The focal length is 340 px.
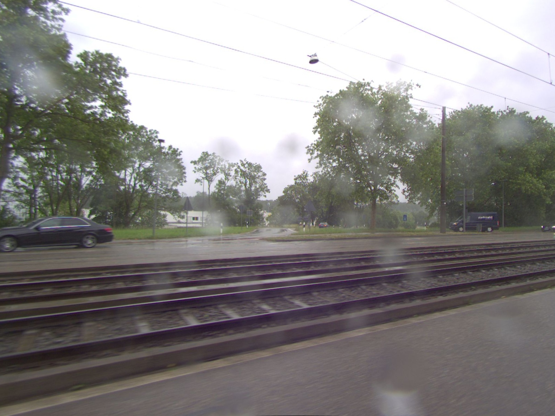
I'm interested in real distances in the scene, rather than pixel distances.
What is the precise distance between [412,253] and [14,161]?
27496mm

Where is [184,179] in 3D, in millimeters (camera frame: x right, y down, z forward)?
(-13509, -4038, 51049)

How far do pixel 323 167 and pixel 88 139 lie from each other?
21.3 m

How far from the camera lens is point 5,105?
731 inches

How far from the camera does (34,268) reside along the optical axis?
8.25m

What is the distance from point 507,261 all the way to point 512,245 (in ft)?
22.8

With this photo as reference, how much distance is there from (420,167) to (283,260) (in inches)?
1085

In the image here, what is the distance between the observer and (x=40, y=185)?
43.0m

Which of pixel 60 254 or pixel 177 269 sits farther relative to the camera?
pixel 60 254

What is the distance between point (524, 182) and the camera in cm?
4159

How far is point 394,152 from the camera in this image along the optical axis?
3066 cm

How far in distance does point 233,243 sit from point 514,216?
54.6 metres

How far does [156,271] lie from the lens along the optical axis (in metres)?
8.60

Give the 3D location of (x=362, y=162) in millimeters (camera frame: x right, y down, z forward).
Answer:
(7739, -3965, 30637)

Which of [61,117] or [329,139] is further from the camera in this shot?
[329,139]

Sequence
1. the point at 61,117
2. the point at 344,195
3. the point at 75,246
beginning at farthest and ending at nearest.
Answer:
the point at 344,195 → the point at 61,117 → the point at 75,246

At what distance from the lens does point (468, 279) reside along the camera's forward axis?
727 centimetres

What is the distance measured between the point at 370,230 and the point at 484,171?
25.5 m

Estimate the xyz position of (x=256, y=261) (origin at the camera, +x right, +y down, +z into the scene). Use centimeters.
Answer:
(-61, 150, 998)

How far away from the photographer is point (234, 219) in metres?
67.1

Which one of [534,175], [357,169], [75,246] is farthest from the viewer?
[534,175]

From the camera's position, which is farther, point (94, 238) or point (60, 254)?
point (94, 238)

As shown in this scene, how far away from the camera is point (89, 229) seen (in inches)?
654
